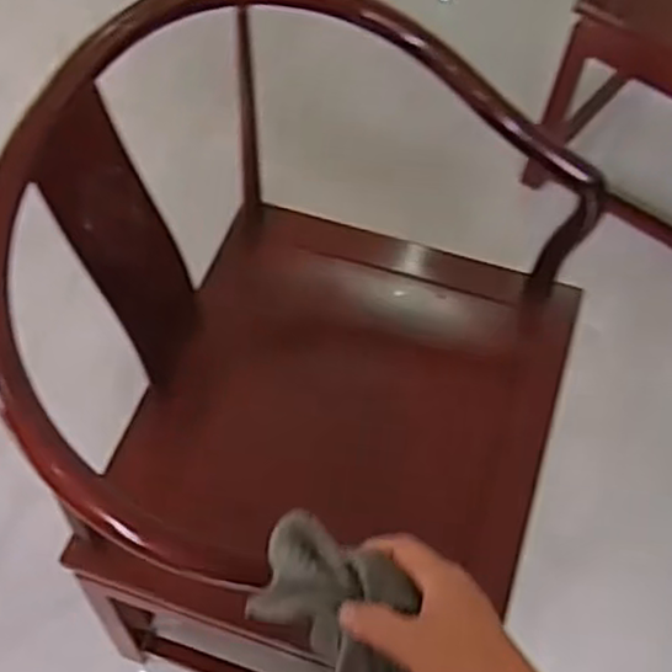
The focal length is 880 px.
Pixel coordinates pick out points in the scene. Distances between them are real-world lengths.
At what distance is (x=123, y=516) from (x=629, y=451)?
1239mm

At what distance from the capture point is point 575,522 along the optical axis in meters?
1.566

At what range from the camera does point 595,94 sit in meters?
1.999

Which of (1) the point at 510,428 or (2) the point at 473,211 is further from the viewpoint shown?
(2) the point at 473,211

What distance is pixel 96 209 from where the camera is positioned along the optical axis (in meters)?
0.887

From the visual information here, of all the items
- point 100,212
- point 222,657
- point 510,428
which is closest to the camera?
point 100,212

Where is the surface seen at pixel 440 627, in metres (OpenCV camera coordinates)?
(0.056, 0.157, 0.471)

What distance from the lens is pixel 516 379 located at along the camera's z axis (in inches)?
45.23

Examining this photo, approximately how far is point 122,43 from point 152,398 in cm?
41.9

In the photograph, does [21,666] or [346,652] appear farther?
[21,666]

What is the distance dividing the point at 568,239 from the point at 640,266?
689 mm

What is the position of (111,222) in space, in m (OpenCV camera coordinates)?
(-0.236, -0.119, 0.917)

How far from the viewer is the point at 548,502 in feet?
5.252

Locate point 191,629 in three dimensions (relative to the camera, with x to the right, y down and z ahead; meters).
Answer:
(-0.221, 0.450, 1.314)

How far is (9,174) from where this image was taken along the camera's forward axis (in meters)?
0.752

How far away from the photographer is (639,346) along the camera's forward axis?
1.754 metres

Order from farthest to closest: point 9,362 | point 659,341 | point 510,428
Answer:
point 659,341 → point 510,428 → point 9,362

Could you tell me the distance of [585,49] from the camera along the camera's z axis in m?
1.677

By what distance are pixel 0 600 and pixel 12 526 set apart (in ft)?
0.386

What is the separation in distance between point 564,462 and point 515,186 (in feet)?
1.963

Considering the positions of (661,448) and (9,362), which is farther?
(661,448)

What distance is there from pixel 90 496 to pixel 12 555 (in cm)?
77.9

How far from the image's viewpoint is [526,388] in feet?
3.724
